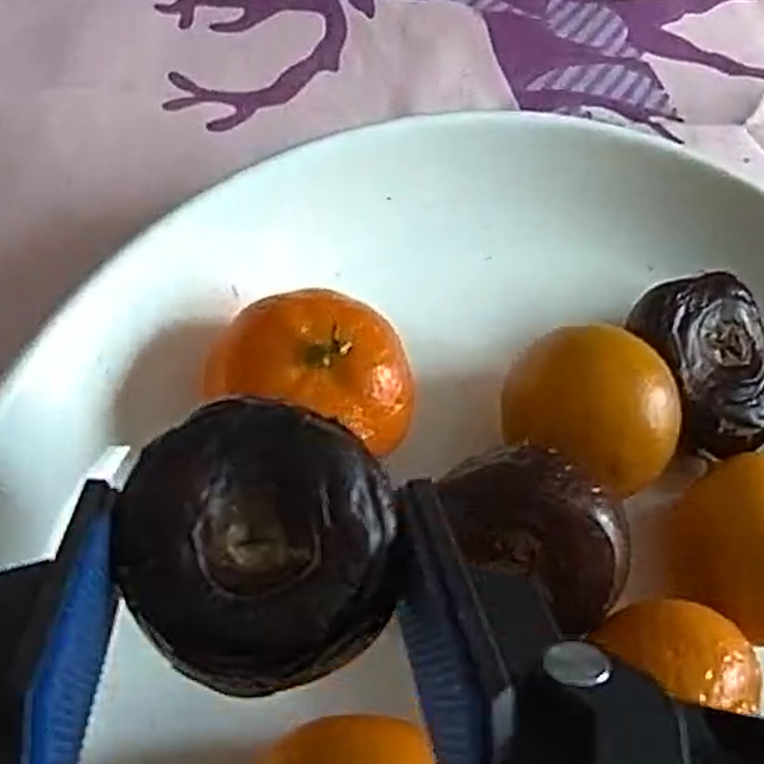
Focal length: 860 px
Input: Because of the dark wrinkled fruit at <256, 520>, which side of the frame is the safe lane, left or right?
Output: right
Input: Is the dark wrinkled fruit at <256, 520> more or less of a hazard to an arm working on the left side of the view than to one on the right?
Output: more
